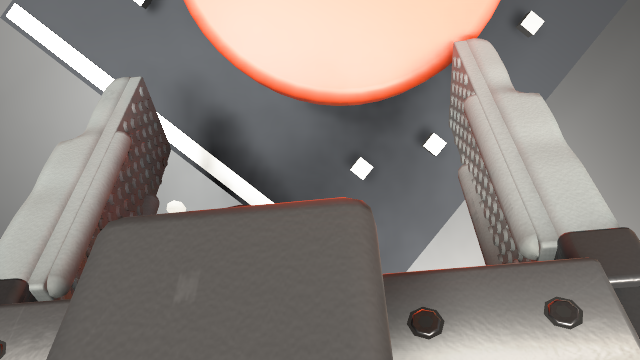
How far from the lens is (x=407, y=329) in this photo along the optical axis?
6.8 cm

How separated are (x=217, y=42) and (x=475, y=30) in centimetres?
7.3

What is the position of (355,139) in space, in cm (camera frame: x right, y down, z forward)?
(1.3, -1.5, 19.6)

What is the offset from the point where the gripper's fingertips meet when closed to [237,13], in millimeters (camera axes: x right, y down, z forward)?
(-18, -22, -11)

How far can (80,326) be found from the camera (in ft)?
0.157

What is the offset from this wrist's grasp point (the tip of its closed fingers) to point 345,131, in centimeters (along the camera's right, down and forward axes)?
(1.5, 0.6, 3.9)

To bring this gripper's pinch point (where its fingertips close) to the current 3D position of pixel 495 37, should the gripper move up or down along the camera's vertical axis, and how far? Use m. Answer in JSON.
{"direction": "up", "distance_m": 0.029}

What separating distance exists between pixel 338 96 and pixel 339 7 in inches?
0.97

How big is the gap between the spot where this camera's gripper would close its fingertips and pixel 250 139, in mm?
46

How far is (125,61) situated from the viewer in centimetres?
19.4

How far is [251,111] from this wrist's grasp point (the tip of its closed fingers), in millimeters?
44

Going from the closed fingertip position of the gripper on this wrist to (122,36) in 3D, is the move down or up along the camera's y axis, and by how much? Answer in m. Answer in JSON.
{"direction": "up", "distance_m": 0.029}

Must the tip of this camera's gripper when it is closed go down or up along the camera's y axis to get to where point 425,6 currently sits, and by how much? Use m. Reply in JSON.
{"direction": "up", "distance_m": 0.024}

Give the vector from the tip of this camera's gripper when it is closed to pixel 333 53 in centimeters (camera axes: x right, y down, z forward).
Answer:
(0.9, -1.1, -1.0)

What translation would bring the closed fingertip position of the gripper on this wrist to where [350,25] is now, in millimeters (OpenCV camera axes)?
(14, -19, -11)

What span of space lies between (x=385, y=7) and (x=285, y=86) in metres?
0.036

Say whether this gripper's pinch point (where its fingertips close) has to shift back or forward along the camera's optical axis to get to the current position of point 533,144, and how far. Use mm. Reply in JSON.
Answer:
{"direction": "back", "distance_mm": 50}

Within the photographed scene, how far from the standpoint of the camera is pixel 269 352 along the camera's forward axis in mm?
44

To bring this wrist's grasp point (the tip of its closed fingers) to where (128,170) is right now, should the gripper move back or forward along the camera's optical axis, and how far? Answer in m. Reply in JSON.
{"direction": "back", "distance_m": 0.022}

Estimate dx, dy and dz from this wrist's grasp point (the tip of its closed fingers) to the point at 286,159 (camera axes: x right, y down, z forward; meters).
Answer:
(-0.007, 0.017, 0.041)
